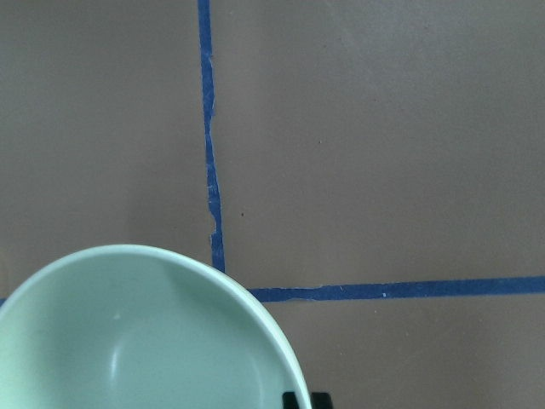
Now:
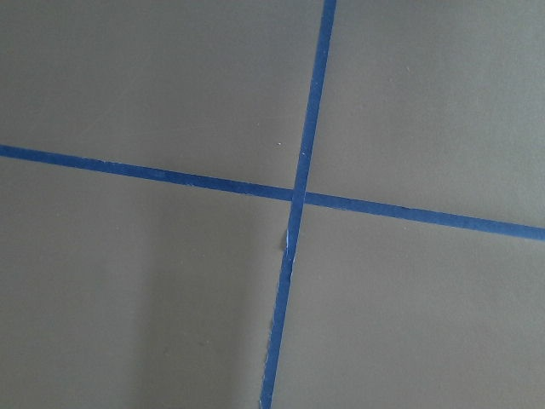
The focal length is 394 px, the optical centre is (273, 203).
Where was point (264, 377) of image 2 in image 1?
out of view
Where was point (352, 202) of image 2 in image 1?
out of view
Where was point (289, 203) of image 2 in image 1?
out of view
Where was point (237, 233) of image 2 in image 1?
out of view
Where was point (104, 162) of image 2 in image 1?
out of view
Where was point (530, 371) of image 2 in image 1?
out of view
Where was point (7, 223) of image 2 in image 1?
[457, 392]
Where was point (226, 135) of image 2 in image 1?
out of view
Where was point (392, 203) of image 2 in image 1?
out of view
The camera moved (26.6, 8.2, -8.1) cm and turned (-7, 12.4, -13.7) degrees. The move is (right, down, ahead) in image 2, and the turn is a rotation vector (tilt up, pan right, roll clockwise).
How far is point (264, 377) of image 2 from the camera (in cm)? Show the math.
In image 1: out of view, so can't triangulate
Depth by eye ≈ 33.7 cm
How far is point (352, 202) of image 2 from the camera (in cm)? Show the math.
In image 1: out of view, so can't triangulate
Depth by eye ≈ 32.8 cm
